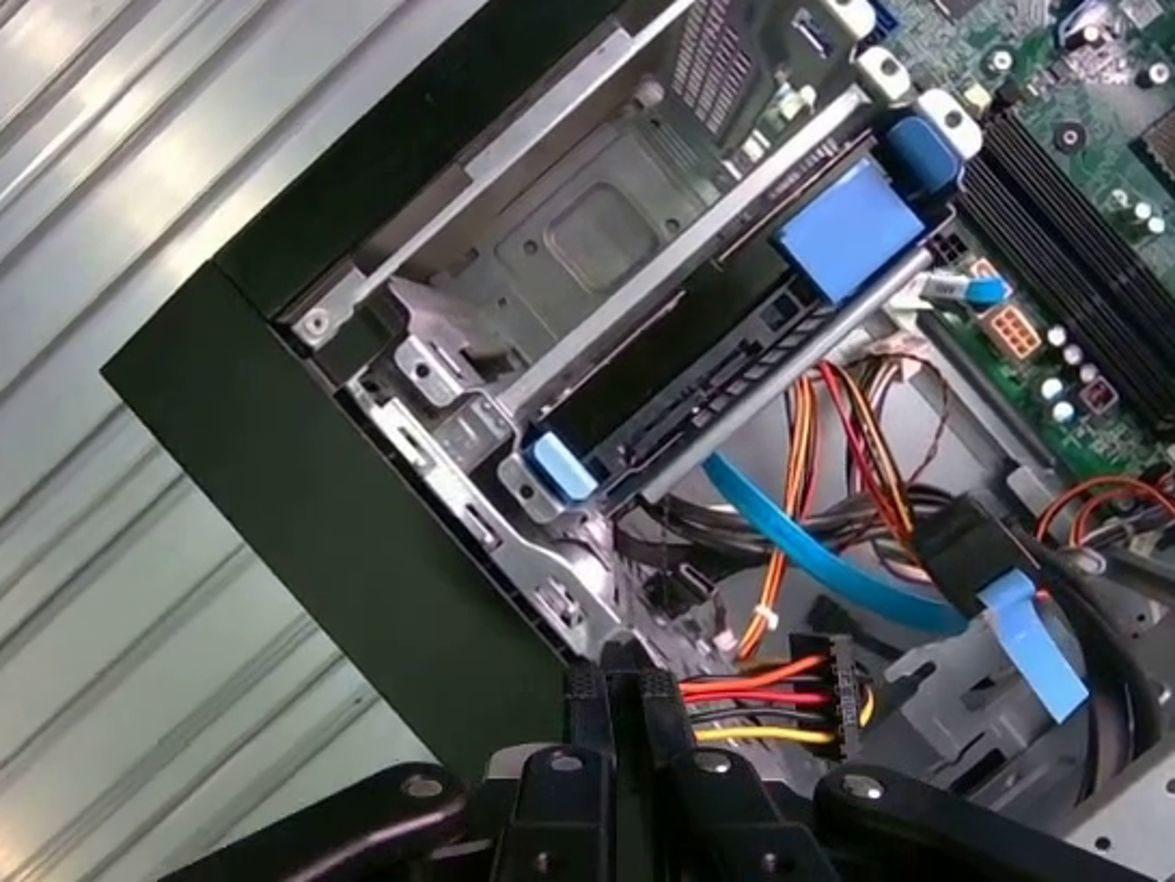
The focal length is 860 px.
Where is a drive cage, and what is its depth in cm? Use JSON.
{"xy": [593, 244], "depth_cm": 34.5}
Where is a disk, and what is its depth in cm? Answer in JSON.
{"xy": [747, 352], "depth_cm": 19.5}
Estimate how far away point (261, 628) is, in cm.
36.4
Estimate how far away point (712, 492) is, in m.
0.347
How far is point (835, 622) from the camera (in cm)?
34.4
